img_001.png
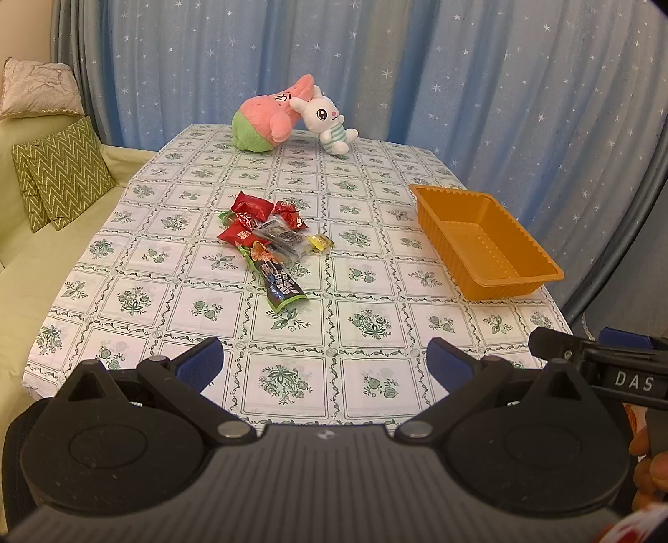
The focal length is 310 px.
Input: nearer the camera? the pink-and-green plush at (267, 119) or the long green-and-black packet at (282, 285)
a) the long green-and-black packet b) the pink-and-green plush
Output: a) the long green-and-black packet
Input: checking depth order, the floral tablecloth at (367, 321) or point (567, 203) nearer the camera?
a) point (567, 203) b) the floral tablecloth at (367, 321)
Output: b) the floral tablecloth at (367, 321)
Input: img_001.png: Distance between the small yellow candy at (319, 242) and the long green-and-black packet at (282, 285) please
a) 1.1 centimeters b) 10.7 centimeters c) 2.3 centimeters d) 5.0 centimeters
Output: b) 10.7 centimeters
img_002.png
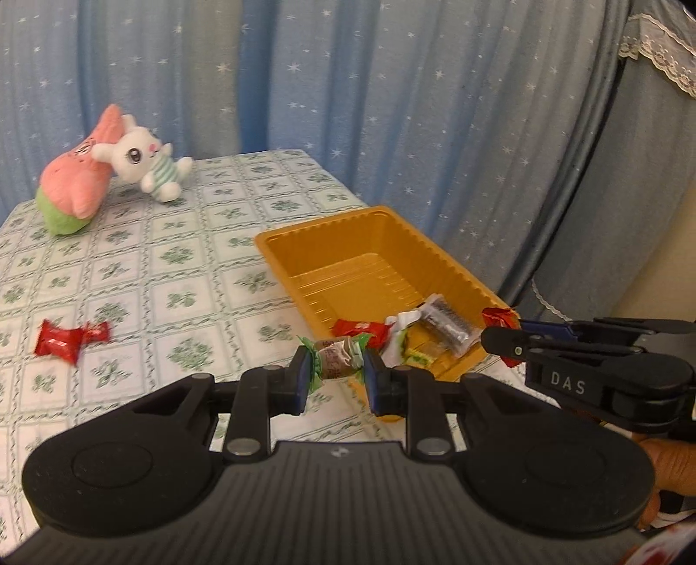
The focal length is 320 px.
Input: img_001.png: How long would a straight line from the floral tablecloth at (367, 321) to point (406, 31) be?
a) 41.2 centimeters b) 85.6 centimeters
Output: b) 85.6 centimeters
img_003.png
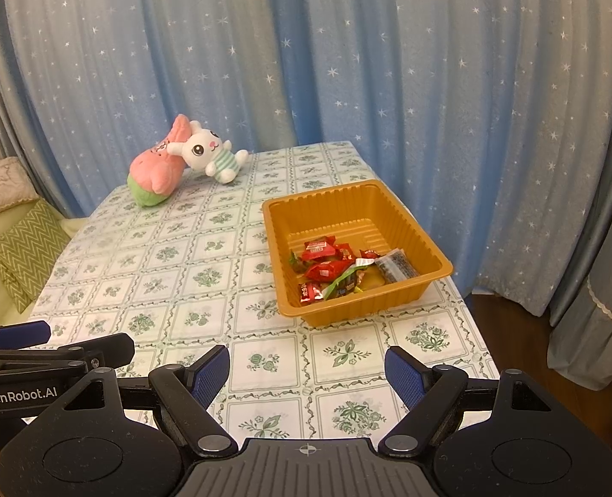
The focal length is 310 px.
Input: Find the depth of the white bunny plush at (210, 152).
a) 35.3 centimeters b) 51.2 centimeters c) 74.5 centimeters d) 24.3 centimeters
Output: c) 74.5 centimeters
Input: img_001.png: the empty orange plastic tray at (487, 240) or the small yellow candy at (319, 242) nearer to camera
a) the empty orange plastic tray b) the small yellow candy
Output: b) the small yellow candy
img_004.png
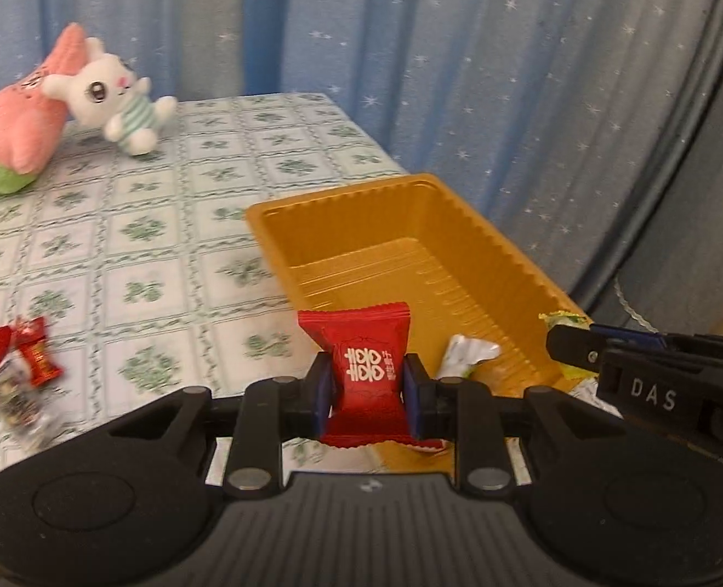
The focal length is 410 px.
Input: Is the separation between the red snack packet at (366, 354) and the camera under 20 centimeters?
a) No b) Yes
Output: b) Yes
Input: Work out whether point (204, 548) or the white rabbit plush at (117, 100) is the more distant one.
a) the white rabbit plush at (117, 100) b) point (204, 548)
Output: a) the white rabbit plush at (117, 100)
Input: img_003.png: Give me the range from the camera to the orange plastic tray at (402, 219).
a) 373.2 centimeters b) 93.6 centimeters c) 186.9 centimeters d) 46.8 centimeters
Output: d) 46.8 centimeters
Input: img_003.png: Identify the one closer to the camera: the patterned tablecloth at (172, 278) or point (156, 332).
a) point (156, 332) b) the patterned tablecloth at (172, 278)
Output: a) point (156, 332)
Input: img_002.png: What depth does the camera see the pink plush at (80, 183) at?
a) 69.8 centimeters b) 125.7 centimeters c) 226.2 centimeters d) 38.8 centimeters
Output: d) 38.8 centimeters
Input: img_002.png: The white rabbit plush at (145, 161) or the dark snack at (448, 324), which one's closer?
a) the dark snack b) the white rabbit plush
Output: a) the dark snack
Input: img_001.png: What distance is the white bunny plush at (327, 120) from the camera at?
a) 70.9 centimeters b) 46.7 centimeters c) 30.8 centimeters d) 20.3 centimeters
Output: a) 70.9 centimeters
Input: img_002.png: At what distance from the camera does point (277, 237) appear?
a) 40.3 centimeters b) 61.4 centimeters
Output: a) 40.3 centimeters
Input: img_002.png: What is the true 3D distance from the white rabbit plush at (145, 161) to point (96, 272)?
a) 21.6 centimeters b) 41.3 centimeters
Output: a) 21.6 centimeters
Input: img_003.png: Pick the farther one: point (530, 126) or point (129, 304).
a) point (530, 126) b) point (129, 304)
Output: a) point (530, 126)
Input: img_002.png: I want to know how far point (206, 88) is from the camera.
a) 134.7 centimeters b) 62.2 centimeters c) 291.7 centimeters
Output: b) 62.2 centimeters
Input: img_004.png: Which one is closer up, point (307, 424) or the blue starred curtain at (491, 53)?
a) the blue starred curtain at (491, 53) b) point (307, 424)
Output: b) point (307, 424)
